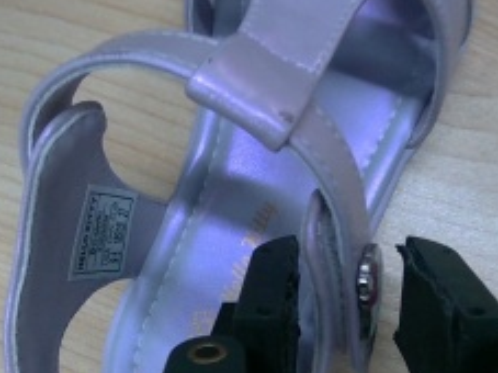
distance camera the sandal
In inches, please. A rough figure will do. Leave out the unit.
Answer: 3
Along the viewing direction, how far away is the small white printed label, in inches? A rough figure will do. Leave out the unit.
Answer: 4
